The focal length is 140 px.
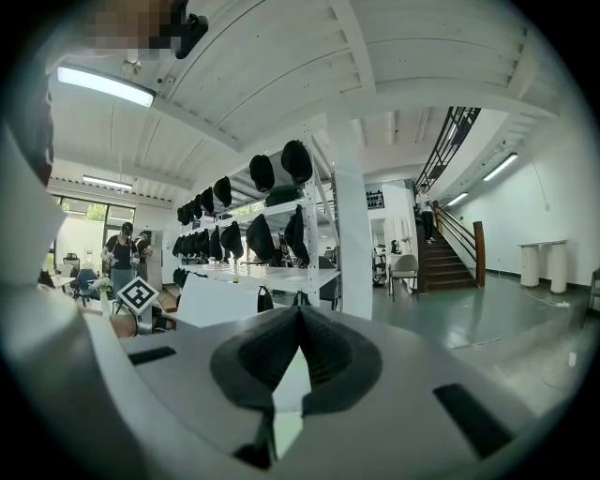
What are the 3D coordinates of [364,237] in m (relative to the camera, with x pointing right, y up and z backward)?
(0.449, 0.005, -0.945)

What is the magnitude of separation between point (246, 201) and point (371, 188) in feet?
19.529

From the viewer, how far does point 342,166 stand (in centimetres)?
103.4

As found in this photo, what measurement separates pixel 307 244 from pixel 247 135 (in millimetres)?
1986

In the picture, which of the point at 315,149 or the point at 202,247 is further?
the point at 202,247

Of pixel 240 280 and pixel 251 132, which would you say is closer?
pixel 240 280

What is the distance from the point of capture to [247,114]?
134.9 centimetres

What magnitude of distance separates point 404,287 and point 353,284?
8.619 ft

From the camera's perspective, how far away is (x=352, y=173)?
998mm

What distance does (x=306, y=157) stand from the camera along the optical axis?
658 millimetres

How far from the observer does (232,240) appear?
85.9 cm

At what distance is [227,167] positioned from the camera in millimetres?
1999

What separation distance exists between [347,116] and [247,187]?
1.192 meters

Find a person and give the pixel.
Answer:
(123,259)

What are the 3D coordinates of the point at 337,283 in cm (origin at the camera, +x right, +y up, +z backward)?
(32.4, -40.0, -119.6)

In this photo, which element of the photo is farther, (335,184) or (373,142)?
(373,142)

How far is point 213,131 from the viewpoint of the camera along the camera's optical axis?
1408mm

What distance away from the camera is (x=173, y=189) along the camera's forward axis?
2922 mm
